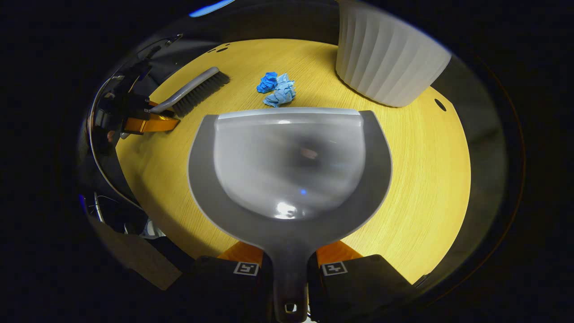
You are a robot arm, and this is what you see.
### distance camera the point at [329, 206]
140 mm

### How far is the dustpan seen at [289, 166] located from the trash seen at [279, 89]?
142 mm

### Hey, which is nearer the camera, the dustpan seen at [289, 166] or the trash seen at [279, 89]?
The dustpan

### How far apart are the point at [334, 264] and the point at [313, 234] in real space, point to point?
49 mm

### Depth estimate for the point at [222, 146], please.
161 mm

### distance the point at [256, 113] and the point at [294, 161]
79 mm

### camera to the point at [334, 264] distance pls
63 mm

